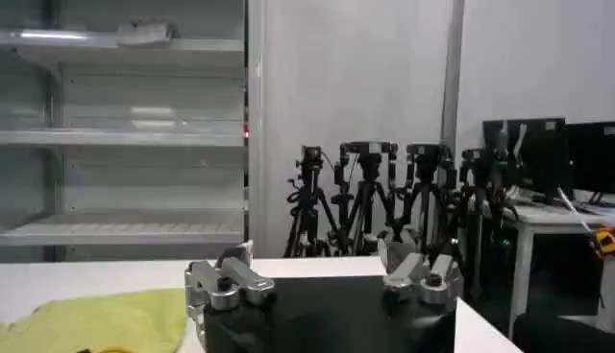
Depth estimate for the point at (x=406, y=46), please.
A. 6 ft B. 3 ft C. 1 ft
A
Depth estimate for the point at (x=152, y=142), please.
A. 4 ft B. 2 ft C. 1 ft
A
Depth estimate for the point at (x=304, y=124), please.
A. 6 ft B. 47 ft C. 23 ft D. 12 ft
A
